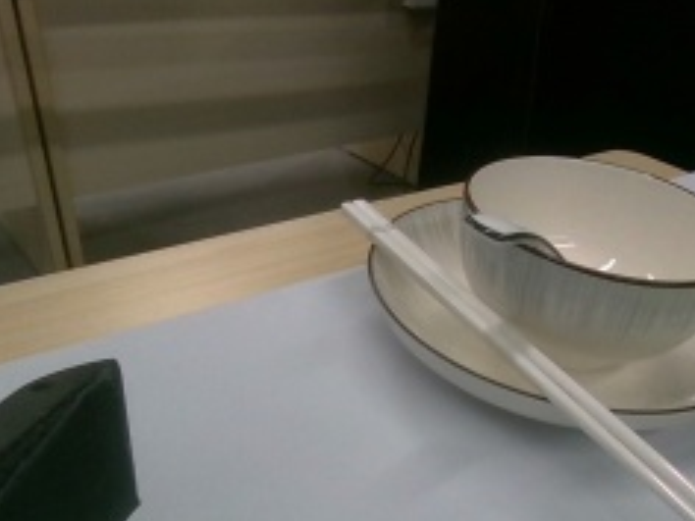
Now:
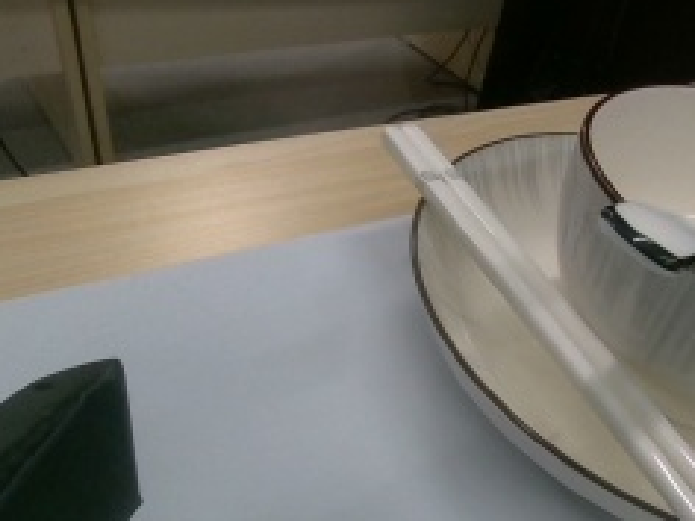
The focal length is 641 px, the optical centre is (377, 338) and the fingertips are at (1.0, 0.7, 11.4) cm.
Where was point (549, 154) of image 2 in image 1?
[457, 211]
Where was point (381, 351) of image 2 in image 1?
[357, 347]
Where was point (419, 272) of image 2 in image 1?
[380, 295]
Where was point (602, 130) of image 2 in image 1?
[479, 185]
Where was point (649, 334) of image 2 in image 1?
[515, 297]
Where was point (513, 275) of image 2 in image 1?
[435, 280]
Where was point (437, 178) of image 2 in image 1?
[381, 230]
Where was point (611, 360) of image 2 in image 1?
[499, 320]
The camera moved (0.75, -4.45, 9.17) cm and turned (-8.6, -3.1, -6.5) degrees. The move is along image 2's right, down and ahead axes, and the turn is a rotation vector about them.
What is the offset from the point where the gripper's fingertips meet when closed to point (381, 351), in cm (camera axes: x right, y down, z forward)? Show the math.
Same point in image 1: (357, 347)
Lens distortion: small
Corrected for the turn = (357, 347) rotated by (8.6, 3.1, 6.5) degrees = (396, 250)
Parallax in y = 250 − 351 = -101 px
Pixels from centre = 250 − 338 = -88 px
Depth = (focal length × move down − pixels from centre × move ahead) / parallax = (641 × (-4.45) − (-88) × 9.17) / (-101) = (-2852.45 − (-806.96)) / (-101) = -2045.49 / (-101) = 20.3 cm
Right of the camera = (x − centre x) × depth / focal length = (381 − 377) × 20.3 / 641 = 0.1 cm
Down from the camera = (y − centre y) × depth / focal length = (351 − 338) × 20.3 / 641 = 0.4 cm
From the fingertips = (right, down, depth) − fingertips = (0.1, 0.4, 20.3) − (1.0, 0.7, 11.4) = (-0.9, -0.3, 8.9) cm
Would the fingertips close on that exact spot? no
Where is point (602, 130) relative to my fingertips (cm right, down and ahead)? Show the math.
Same point in image 1: (479, 185)
Lens distortion: small
Corrected for the turn = (479, 185) rotated by (8.6, 3.1, 6.5) degrees = (544, 92)
Parallax in x = 544 − 602 = -58 px
Pixels from centre = 544 − 377 = 167 px
Depth = (focal length × move right − pixels from centre × move ahead) / parallax = (641 × 0.75 − 167 × 9.17) / (-58) = (480.75 − 1531.39) / (-58) = -1050.64 / (-58) = 18.1 cm
Right of the camera = (x − centre x) × depth / focal length = (602 − 377) × 18.1 / 641 = 6.4 cm
Down from the camera = (y − centre y) × depth / focal length = (130 − 338) × 18.1 / 641 = -5.9 cm
From the fingertips = (right, down, depth) − fingertips = (6.4, -5.9, 18.1) − (1.0, 0.7, 11.4) = (5.4, -6.6, 6.7) cm
Would the fingertips close on that exact spot? no
